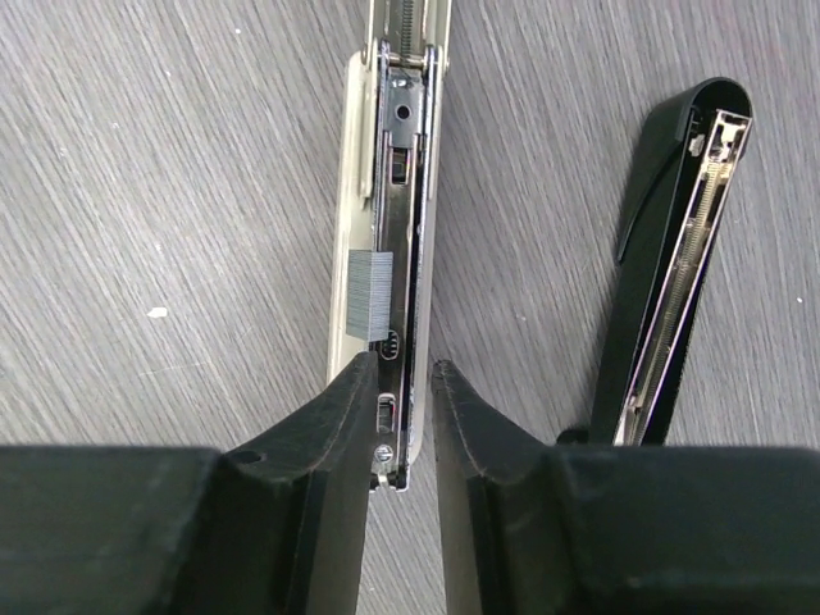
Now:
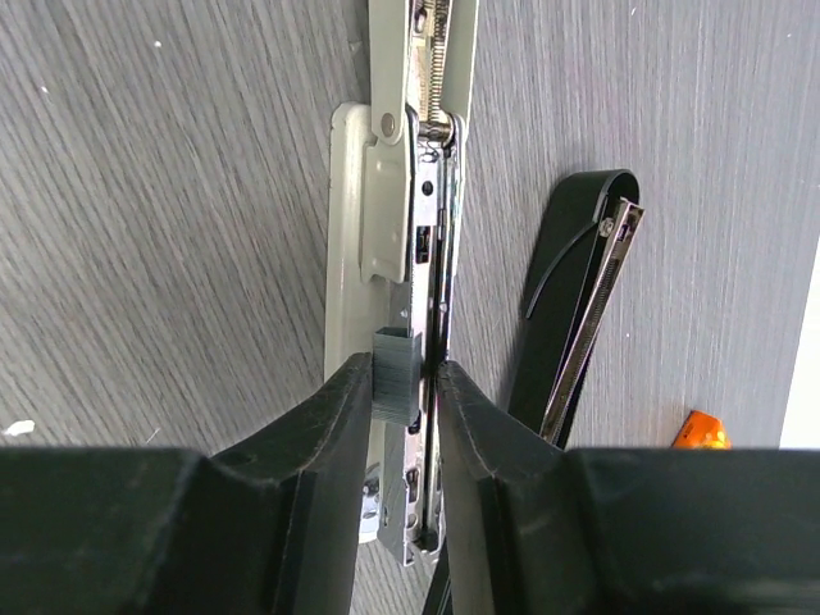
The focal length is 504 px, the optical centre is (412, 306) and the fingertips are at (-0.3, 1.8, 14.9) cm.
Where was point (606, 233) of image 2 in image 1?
[698, 153]
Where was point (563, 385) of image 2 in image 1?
[656, 335]
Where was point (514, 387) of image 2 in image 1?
[606, 340]
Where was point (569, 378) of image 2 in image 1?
[665, 327]
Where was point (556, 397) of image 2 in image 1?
[649, 350]
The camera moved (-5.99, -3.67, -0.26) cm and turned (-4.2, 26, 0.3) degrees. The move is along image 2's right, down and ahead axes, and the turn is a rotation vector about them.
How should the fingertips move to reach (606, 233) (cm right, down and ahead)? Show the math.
In image 1: (698, 153)
Lens distortion: small
Corrected for the turn = (698, 153) rotated by (4.2, -26, -0.3) degrees = (446, 133)
Parallax in x = 446 − 606 = -160 px
Pixels from centre = 446 − 412 = 34 px
Depth = (focal length × move right − pixels from centre × move ahead) / parallax = (504 × (-5.99) − 34 × (-0.26)) / (-160) = (-3018.96 − (-8.84)) / (-160) = -3010.12 / (-160) = 18.8 cm
Right of the camera = (x − centre x) × depth / focal length = (606 − 412) × 18.8 / 504 = 7.2 cm
Down from the camera = (y − centre y) × depth / focal length = (233 − 306) × 18.8 / 504 = -2.7 cm
Offset = (right, down, depth) − fingertips = (7.2, -2.7, 18.8) − (-0.3, 1.8, 14.9) = (7.5, -4.5, 3.9) cm
Would closing now pinch that exact spot? no
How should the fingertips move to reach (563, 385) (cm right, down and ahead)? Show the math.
In image 1: (656, 335)
Lens distortion: small
Corrected for the turn = (656, 335) rotated by (4.2, -26, -0.3) degrees = (410, 296)
Parallax in x = 410 − 563 = -153 px
Pixels from centre = 410 − 412 = -2 px
Depth = (focal length × move right − pixels from centre × move ahead) / parallax = (504 × (-5.99) − (-2) × (-0.26)) / (-153) = (-3018.96 − 0.52) / (-153) = -3019.48 / (-153) = 19.7 cm
Right of the camera = (x − centre x) × depth / focal length = (563 − 412) × 19.7 / 504 = 5.9 cm
Down from the camera = (y − centre y) × depth / focal length = (385 − 306) × 19.7 / 504 = 3.1 cm
Offset = (right, down, depth) − fingertips = (5.9, 3.1, 19.7) − (-0.3, 1.8, 14.9) = (6.2, 1.3, 4.8) cm
Would closing now pinch that exact spot? no
